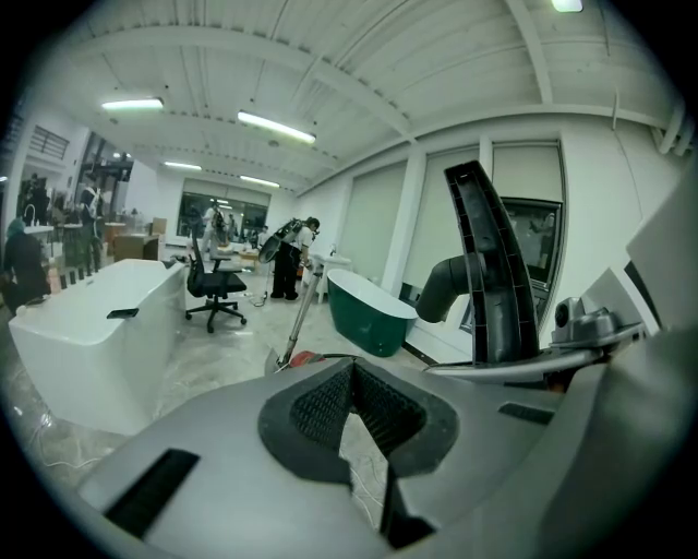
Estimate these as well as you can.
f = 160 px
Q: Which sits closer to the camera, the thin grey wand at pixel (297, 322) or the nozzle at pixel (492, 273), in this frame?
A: nozzle
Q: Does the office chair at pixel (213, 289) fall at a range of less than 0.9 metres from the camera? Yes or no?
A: no
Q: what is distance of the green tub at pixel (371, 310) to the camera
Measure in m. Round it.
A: 1.5
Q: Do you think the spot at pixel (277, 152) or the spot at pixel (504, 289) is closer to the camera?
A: spot at pixel (504, 289)
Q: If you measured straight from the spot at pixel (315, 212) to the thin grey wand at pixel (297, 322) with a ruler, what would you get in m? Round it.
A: 4.1
